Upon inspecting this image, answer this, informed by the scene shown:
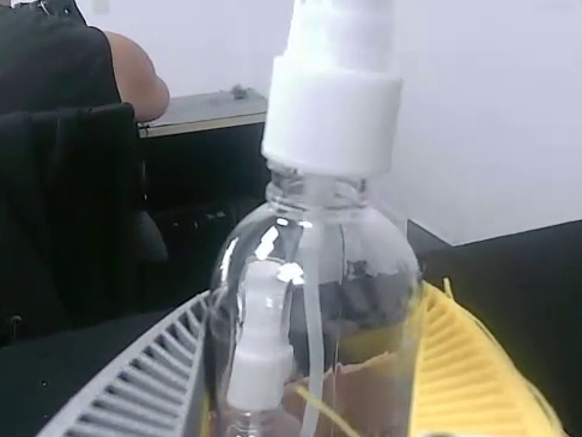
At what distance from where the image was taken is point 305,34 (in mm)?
86

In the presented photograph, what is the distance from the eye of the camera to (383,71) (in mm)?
86

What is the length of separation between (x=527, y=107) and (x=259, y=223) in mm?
1041

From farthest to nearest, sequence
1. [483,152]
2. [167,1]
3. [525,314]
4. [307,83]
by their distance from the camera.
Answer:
1. [167,1]
2. [483,152]
3. [525,314]
4. [307,83]

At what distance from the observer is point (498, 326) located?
0.435 m

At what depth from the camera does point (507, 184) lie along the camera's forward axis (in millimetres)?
1142

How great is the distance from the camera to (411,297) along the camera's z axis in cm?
10.5

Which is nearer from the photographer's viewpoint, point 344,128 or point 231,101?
point 344,128

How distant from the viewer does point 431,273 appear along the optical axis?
52.6 cm

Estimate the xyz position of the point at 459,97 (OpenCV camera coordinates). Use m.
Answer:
(0.385, -0.277, 1.226)

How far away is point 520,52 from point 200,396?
1.066 m

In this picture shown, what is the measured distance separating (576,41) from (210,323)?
37.66 inches

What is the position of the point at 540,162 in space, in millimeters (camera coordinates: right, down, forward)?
(475, -107, 1022)

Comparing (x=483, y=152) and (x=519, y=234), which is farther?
(x=483, y=152)

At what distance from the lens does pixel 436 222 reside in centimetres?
147.7

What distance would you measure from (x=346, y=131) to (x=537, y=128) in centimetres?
104.0

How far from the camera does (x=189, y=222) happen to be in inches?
68.63

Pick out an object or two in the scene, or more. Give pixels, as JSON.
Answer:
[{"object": "clear bottle", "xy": [311, 265]}]
